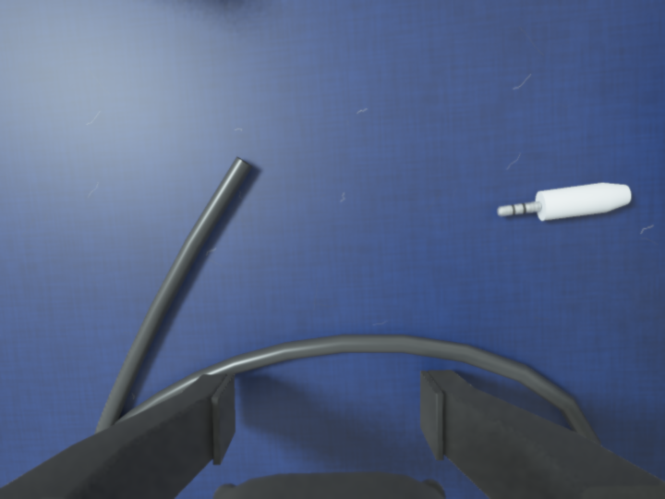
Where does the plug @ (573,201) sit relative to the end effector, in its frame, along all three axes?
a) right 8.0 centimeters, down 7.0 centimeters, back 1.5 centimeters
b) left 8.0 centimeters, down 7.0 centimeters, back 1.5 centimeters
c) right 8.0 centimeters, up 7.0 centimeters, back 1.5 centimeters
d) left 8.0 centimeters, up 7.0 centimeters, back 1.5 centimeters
c
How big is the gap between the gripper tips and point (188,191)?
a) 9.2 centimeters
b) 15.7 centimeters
a
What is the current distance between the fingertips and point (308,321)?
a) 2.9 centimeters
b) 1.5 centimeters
a
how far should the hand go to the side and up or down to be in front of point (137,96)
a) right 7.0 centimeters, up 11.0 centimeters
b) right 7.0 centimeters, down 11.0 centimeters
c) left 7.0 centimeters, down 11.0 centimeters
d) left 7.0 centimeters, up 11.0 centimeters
d
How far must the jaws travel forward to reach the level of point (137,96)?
0.8 centimeters
